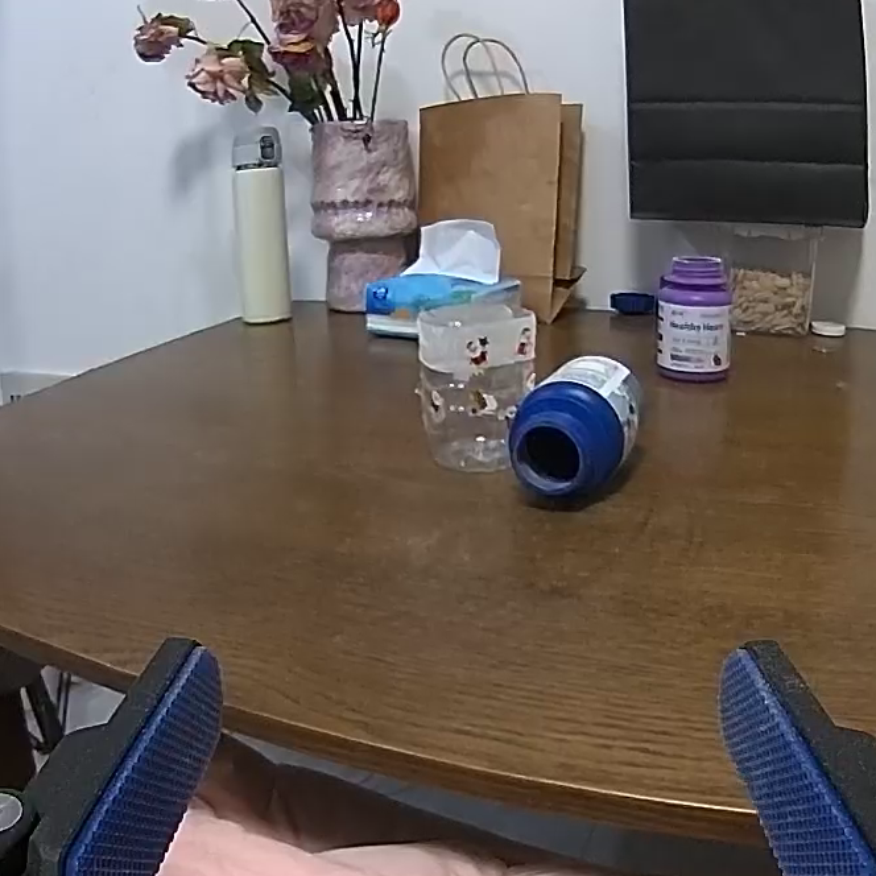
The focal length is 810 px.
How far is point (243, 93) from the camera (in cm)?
89.4
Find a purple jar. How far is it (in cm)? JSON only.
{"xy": [693, 317], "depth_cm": 63.8}
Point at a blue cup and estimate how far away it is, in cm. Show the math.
Position in the image: (571, 432)
Opposite edges: (533, 390), (621, 465)
Apparent size = √((621 − 533)² + (465 − 390)²) = 116 px
Real size ≈ 6.1 cm
Depth = focal length × real size ÷ apparent size = 810 × 6.1 ÷ 116 = 42.6 cm
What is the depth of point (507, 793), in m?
0.237
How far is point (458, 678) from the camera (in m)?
0.288
